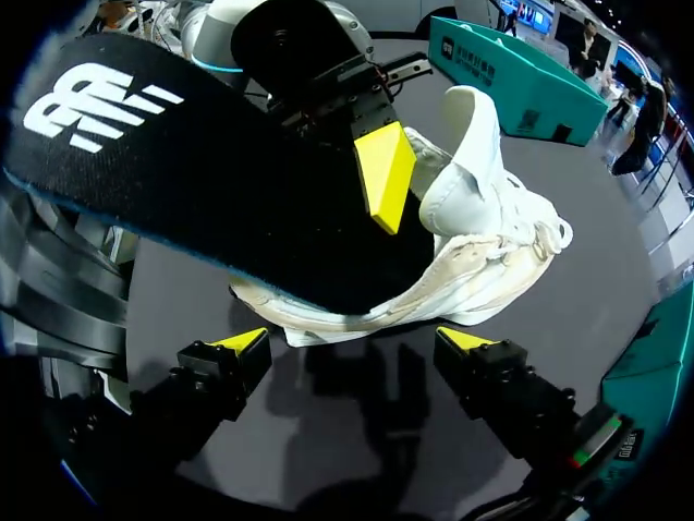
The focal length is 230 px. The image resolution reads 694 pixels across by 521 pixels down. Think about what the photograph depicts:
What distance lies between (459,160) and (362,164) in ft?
0.122

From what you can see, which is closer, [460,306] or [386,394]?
[460,306]

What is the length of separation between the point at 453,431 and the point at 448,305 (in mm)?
125

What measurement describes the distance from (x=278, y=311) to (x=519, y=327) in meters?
0.212

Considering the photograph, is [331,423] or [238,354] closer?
[238,354]

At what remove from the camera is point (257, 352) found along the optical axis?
0.096 m

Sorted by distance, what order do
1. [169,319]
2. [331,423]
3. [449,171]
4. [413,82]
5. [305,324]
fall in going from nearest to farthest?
[449,171] < [305,324] < [331,423] < [169,319] < [413,82]

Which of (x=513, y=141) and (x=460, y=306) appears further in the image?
(x=513, y=141)

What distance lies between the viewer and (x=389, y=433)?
5.93 inches

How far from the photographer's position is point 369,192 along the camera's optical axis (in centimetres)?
8.1

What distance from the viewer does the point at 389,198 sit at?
0.265ft

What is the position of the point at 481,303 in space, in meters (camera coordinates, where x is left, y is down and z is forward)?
(-0.094, 0.031, 0.141)

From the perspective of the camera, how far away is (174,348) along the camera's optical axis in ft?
0.627

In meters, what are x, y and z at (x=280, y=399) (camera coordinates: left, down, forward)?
(0.058, 0.122, 0.170)

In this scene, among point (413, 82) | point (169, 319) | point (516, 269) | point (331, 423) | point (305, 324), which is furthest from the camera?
point (413, 82)

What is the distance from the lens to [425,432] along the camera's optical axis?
147mm

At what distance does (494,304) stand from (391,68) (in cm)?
18.2

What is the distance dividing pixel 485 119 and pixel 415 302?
0.093 metres

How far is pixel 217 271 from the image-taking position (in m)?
0.222

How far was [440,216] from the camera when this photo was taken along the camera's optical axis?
8.5 cm

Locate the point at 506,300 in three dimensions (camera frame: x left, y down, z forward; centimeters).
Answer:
(-12.9, 3.4, 15.4)

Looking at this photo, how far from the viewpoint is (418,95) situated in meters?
0.323

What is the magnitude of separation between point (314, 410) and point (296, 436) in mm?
33
